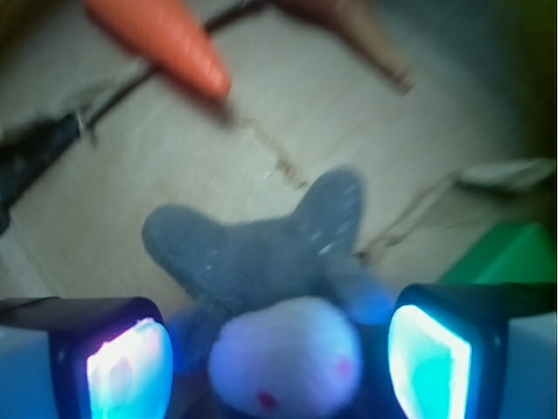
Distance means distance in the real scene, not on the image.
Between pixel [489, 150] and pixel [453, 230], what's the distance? ~3.6cm
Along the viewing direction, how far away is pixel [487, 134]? ~9.8cm
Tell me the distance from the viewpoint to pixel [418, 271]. ~8.9cm
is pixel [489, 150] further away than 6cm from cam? yes
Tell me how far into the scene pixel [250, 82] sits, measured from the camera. ~10.6cm
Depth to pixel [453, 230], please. ~8.8cm
